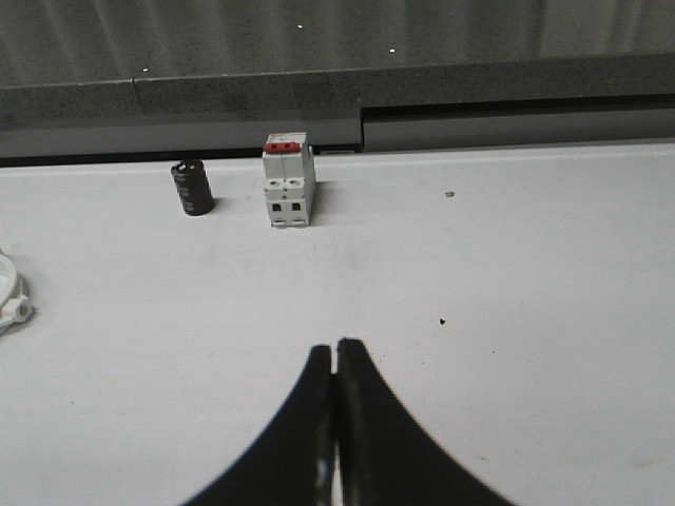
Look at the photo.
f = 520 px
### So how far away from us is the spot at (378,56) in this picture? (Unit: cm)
52.6 cm or so.

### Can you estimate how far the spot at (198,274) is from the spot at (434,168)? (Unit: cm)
roughly 26.0 cm

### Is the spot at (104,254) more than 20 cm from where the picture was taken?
Yes

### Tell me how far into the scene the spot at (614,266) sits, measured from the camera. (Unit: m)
I'd say 0.398 m.

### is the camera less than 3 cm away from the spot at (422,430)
No

